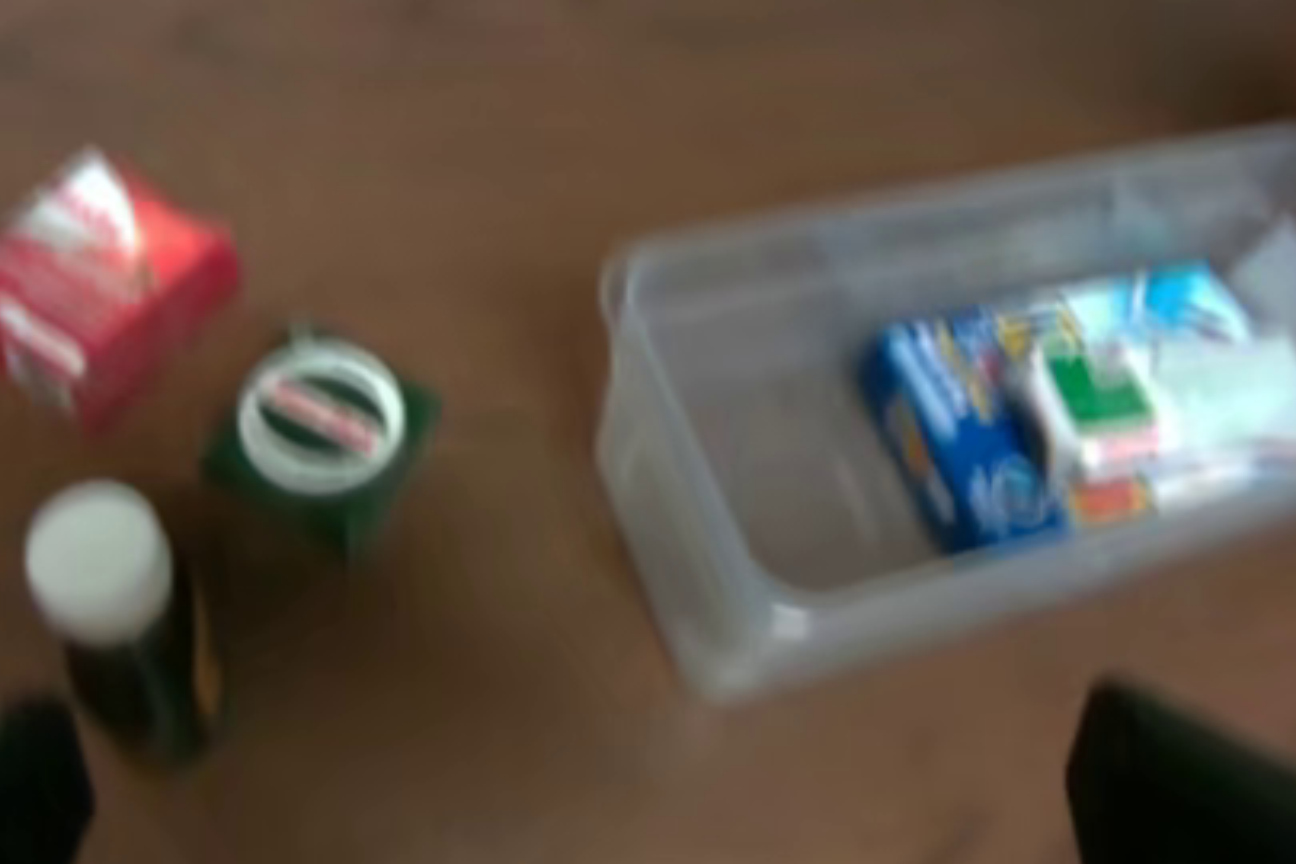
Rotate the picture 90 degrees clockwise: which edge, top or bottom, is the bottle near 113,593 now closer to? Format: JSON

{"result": "top"}

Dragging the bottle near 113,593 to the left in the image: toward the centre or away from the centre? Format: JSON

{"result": "away from the centre"}

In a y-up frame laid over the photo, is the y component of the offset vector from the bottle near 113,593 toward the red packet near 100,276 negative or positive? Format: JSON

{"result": "positive"}

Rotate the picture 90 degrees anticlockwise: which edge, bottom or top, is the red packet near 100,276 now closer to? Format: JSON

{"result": "bottom"}

